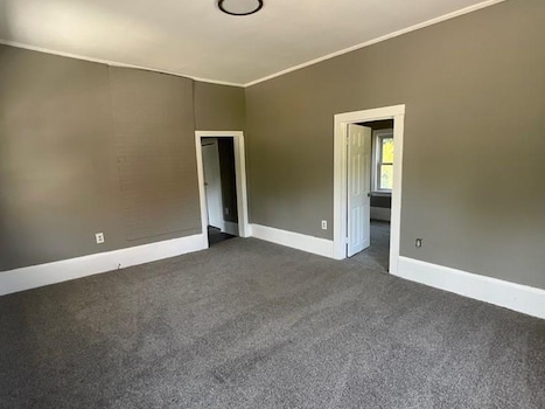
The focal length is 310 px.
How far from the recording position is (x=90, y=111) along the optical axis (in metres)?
3.90

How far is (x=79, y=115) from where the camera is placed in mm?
3819

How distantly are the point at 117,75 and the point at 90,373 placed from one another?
11.5 ft

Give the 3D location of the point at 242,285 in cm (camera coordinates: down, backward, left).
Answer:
(92, -352, 34)

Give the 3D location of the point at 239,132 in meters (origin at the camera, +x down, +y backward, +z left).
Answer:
(-1.22, -5.36, 0.56)

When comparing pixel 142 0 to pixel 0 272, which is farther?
pixel 0 272

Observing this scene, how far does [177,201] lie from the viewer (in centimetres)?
471

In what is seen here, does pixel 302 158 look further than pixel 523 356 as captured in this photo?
Yes

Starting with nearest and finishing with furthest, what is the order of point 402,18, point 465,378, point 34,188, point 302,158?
1. point 465,378
2. point 402,18
3. point 34,188
4. point 302,158

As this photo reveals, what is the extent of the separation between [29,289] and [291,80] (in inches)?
166

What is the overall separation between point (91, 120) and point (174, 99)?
1.16 metres

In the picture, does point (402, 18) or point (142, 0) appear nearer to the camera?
point (142, 0)

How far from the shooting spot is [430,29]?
10.1ft

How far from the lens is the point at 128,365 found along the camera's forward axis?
220 cm

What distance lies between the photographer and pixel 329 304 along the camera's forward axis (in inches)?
119

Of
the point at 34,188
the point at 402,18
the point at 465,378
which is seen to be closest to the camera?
the point at 465,378

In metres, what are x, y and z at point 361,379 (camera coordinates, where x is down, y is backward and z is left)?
(1.12, -1.98, -0.57)

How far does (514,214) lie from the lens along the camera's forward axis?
271 cm

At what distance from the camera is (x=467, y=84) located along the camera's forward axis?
289 centimetres

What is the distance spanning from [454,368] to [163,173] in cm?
404

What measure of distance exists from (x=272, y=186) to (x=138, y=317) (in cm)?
290

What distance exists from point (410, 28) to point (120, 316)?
3992mm

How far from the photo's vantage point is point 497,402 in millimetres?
1762
